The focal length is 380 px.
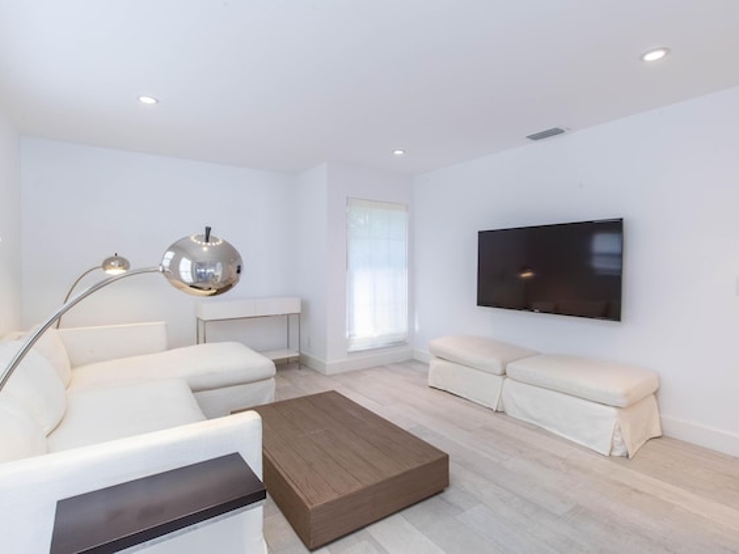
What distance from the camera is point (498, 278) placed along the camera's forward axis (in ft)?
12.4

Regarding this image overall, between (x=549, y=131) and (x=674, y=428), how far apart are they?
2.48m

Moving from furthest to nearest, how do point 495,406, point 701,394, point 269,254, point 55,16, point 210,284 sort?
1. point 269,254
2. point 495,406
3. point 701,394
4. point 55,16
5. point 210,284

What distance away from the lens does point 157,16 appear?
1.75m

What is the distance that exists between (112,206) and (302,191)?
2.02 meters

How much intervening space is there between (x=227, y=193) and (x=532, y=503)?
4.11 metres

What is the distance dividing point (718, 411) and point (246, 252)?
4.48 m

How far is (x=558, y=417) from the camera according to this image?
2835 millimetres

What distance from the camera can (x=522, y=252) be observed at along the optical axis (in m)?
3.57

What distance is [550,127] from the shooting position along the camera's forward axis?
317cm

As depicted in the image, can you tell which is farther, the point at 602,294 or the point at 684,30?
the point at 602,294

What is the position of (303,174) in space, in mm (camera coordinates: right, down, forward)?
(-828, -1278, 4770)

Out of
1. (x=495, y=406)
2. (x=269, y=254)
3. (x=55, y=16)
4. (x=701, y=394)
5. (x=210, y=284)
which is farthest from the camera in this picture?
(x=269, y=254)

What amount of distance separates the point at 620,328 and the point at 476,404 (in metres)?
1.34

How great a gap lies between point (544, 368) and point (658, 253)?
1.19m

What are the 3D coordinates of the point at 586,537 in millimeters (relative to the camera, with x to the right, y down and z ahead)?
(1008, 1212, 1780)

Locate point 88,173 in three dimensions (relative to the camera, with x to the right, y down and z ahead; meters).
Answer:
(-2.73, -1.01, 3.70)

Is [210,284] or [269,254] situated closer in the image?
[210,284]

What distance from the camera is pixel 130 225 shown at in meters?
3.91

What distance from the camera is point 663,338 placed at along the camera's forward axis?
2823 millimetres

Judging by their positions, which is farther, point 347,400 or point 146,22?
point 347,400

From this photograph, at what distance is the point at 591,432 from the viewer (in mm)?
2639

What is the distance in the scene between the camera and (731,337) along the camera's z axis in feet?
8.30
